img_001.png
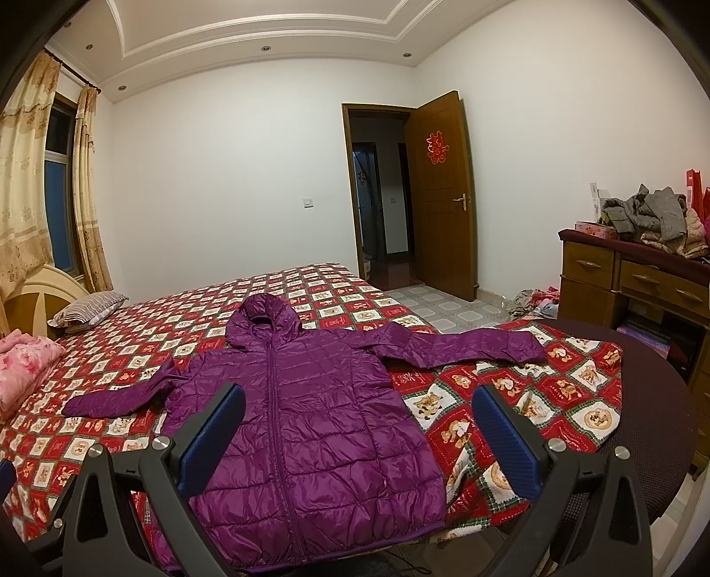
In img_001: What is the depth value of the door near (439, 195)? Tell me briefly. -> Its depth is about 266 cm.
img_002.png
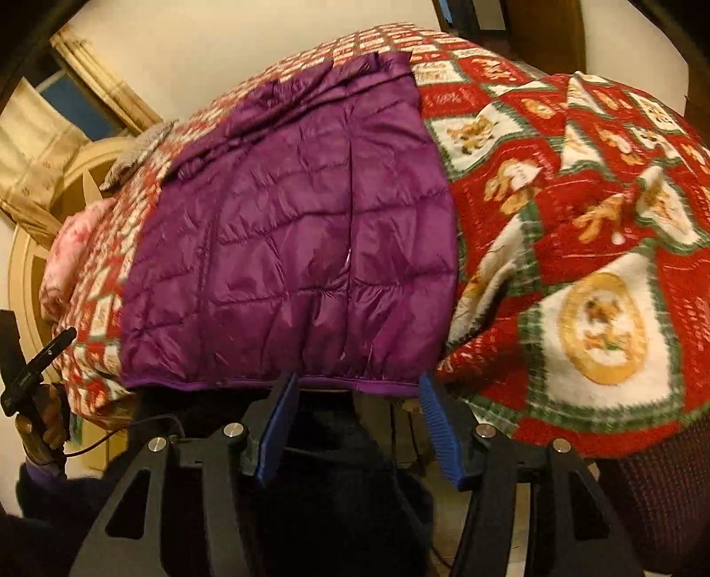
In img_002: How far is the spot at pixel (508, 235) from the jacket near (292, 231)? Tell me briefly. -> About 16 cm apart.
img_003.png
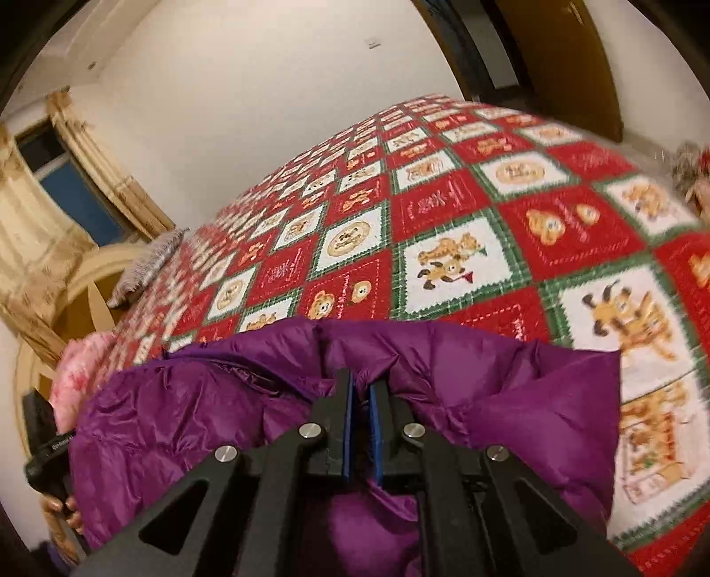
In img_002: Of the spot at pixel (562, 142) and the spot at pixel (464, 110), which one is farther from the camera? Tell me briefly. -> The spot at pixel (464, 110) is the more distant one.
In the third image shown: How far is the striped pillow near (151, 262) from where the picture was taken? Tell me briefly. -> Maybe 125 cm.
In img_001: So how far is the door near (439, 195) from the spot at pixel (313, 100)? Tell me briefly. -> The distance is about 170 cm.
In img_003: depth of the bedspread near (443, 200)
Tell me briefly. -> Depth: 25 cm.
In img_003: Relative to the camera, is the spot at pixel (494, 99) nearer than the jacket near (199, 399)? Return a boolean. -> false
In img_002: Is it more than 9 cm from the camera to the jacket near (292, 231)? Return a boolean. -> true
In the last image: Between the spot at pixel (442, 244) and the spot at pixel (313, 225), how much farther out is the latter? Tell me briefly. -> 15 cm more distance.
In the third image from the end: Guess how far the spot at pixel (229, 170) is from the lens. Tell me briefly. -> Its depth is about 221 cm.
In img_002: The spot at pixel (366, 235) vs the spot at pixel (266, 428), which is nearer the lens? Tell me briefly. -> That's the spot at pixel (266, 428).
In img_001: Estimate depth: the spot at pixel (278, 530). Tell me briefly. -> It's 25 cm away.
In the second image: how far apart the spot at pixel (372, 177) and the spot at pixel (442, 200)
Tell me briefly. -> Somewhere around 6 cm.
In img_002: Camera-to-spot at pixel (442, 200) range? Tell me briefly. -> Somewhere near 19 cm.
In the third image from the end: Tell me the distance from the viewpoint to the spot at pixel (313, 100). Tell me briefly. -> Roughly 226 cm.
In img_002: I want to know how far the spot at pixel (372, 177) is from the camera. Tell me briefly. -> Depth: 21 cm.
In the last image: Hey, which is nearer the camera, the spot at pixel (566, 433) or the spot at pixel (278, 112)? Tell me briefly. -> The spot at pixel (566, 433) is closer.
